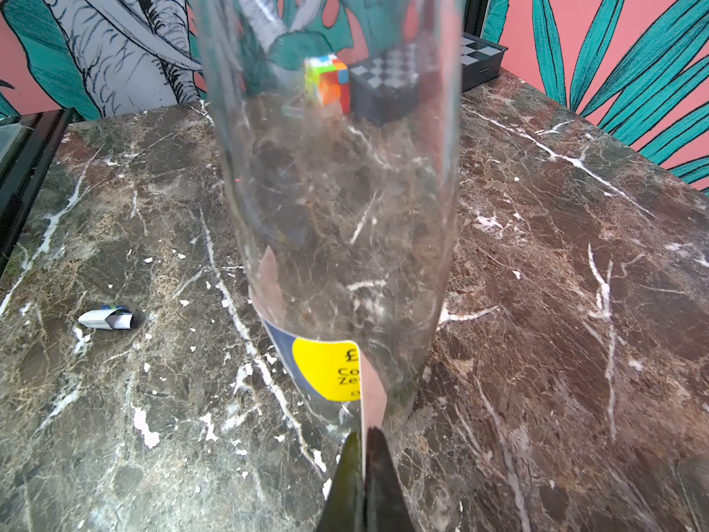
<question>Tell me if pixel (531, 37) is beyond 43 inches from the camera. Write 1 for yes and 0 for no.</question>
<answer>0</answer>
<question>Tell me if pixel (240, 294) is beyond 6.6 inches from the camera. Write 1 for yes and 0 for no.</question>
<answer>1</answer>
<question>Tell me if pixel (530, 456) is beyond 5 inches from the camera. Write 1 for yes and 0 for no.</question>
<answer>1</answer>
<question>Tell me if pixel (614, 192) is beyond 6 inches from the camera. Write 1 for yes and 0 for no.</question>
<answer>1</answer>
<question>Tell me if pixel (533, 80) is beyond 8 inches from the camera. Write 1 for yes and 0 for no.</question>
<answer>1</answer>
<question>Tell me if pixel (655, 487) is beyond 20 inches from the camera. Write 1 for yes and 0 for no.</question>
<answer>0</answer>
